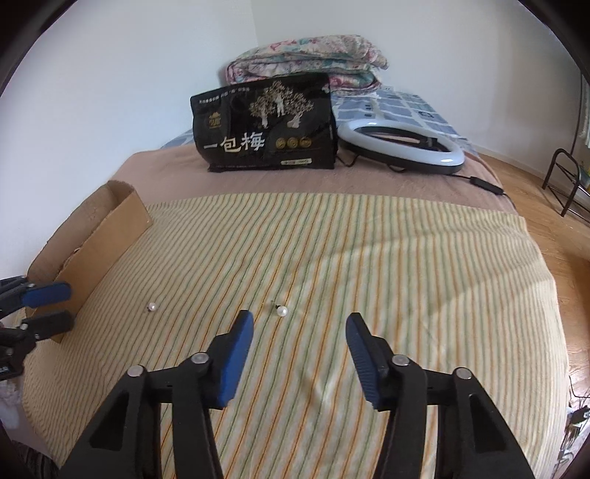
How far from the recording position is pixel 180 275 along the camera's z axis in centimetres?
21.5

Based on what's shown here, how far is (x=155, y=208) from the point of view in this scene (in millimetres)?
317

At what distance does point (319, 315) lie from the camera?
0.172 m

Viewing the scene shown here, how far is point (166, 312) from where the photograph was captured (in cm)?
18.7

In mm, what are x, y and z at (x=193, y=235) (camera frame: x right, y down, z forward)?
(-124, -24, 254)

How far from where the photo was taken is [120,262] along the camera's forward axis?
0.243m

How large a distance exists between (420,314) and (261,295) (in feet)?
0.438

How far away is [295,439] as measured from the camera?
113 millimetres

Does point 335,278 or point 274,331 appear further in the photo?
point 335,278

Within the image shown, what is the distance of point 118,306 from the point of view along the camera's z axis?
7.65 inches

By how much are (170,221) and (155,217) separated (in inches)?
1.83

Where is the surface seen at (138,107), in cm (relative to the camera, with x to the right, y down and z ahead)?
(-53.7, -50.7, 50.4)

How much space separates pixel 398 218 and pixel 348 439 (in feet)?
0.710

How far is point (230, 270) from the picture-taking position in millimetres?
211

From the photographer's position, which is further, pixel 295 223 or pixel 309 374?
pixel 295 223

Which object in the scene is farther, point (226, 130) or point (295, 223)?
point (226, 130)

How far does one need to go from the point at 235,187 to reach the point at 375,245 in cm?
22.1

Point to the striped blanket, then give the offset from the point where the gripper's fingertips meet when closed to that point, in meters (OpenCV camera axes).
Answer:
(369, 258), offset (0.066, -0.034, 0.071)
